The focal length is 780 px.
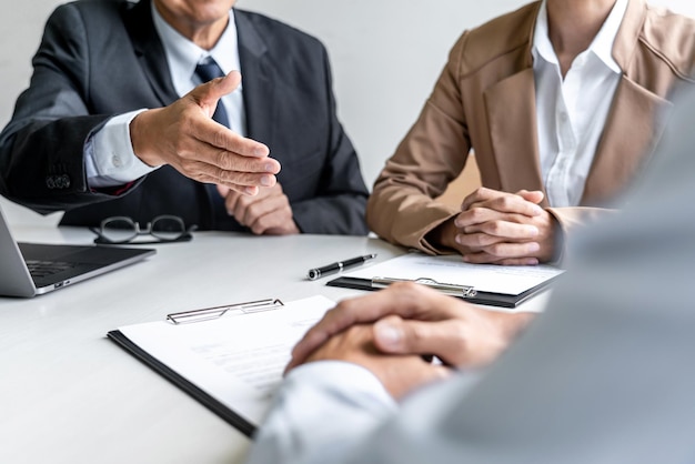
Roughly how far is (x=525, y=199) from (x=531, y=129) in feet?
1.14

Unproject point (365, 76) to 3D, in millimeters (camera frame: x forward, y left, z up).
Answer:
(2768, -65, 550)

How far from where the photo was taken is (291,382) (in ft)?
1.77

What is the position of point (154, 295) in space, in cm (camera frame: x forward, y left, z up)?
(113, 28, -9)

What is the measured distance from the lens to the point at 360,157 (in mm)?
2842

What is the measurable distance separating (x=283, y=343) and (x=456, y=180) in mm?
1261

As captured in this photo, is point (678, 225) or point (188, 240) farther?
point (188, 240)

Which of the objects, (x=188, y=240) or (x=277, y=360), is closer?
(x=277, y=360)

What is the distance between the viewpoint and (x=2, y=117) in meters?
3.14

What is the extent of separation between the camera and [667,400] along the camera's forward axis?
383 millimetres

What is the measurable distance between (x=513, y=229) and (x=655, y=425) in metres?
0.88

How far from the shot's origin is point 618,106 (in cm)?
154

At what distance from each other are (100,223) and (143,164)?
486 millimetres

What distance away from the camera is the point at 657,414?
0.38 metres

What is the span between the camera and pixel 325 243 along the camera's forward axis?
1.56 m

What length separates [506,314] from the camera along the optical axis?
713 mm

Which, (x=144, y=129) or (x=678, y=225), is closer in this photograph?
(x=678, y=225)

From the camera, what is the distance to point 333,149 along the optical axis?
7.07 ft

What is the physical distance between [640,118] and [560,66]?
0.21m

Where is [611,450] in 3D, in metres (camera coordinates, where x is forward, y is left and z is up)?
(0.38, -0.13, -0.11)

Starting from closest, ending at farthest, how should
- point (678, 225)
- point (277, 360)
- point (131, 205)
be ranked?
1. point (678, 225)
2. point (277, 360)
3. point (131, 205)

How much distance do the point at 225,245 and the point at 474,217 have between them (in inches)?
20.4

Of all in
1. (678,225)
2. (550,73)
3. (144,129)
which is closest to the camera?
(678,225)
